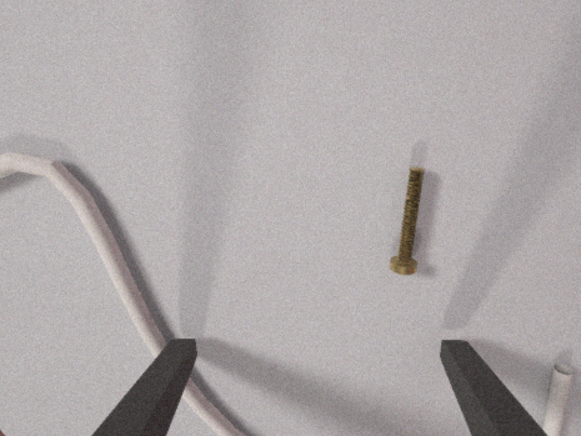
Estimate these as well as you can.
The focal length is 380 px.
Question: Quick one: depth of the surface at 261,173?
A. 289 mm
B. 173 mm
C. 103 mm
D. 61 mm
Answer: C. 103 mm

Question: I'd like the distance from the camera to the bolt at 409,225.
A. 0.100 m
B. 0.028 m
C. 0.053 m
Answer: A. 0.100 m

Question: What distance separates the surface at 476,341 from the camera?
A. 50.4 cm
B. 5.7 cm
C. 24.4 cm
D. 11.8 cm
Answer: D. 11.8 cm

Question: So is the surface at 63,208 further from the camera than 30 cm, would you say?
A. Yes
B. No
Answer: B. No

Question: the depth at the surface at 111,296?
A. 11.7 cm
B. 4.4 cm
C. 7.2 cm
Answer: A. 11.7 cm

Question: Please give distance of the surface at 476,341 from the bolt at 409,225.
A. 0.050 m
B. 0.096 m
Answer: A. 0.050 m

